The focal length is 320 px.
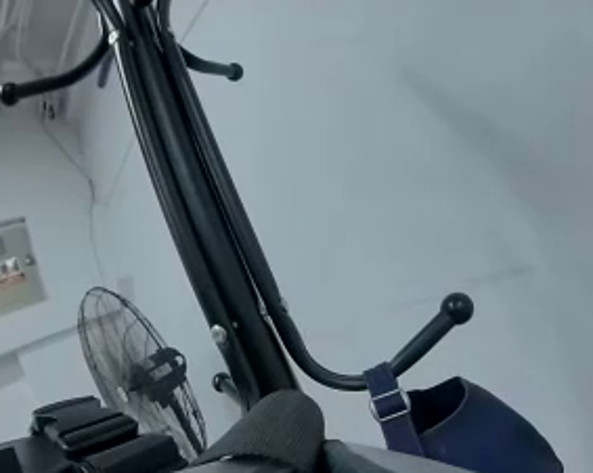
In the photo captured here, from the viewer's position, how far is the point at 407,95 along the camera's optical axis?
67.2cm

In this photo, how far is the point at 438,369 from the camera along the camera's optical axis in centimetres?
70.5

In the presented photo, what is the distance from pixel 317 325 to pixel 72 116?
2431 mm

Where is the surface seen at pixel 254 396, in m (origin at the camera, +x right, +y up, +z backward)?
(-0.028, -0.101, -0.185)

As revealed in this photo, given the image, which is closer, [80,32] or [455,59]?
[455,59]

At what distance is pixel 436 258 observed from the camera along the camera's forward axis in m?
0.680

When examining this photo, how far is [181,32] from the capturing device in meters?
1.169

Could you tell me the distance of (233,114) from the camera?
3.421ft

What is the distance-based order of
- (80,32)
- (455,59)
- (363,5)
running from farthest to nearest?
(80,32), (363,5), (455,59)

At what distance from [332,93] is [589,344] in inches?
32.76

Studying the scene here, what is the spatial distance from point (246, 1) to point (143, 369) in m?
1.375

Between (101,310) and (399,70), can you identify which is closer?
(399,70)

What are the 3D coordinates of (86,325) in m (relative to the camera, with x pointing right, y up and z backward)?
(-0.876, -0.342, -1.161)

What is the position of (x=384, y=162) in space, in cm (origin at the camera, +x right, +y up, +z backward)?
(20.4, 17.8, -73.2)

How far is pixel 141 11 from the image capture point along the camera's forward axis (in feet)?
0.790

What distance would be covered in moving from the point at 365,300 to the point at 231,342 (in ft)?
2.213

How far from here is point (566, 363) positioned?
0.508m

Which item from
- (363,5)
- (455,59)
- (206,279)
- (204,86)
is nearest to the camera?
(206,279)

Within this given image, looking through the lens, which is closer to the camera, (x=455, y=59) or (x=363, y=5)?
(x=455, y=59)

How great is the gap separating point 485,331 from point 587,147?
1.439 feet

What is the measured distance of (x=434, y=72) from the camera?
24.61 inches

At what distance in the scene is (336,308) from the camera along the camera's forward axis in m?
0.886

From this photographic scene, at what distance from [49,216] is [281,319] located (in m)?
2.357
